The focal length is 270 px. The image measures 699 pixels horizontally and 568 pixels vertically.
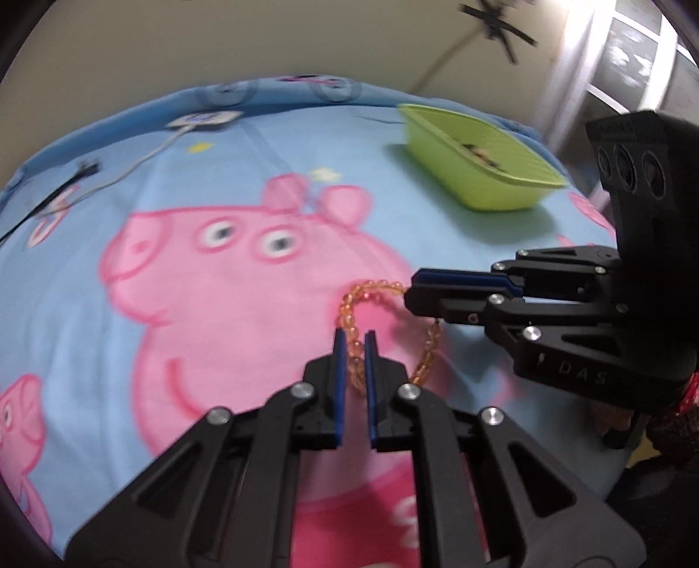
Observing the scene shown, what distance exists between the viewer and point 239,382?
0.114m

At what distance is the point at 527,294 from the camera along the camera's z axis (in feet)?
0.427

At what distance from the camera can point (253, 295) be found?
14.5cm

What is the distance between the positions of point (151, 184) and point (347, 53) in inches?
13.16

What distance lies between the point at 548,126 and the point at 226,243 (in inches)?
30.51

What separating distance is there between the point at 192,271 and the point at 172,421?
0.296ft

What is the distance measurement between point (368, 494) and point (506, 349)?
0.087 m

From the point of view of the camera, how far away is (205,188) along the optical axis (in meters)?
0.195

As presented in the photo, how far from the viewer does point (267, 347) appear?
0.423ft

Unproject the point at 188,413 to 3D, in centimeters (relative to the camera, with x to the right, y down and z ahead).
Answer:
(-7.8, 6.5, 9.9)

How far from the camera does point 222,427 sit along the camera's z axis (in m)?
0.061

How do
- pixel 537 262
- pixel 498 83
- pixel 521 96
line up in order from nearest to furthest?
1. pixel 537 262
2. pixel 498 83
3. pixel 521 96

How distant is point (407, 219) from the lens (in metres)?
0.208

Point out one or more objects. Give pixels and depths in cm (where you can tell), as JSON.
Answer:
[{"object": "white charger puck", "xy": [203, 119], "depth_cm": 26.7}, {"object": "black cable", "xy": [83, 168]}, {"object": "amber bead bracelet", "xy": [349, 305]}, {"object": "lime green tray", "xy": [515, 192], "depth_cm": 20.7}, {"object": "Peppa Pig bedsheet", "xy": [218, 271], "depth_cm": 15.0}]

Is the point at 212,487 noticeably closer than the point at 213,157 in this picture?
Yes

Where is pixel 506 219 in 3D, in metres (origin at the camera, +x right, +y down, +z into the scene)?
(0.159, -0.059, 0.242)

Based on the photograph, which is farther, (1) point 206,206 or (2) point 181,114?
(2) point 181,114

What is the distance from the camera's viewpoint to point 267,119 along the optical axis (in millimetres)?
298
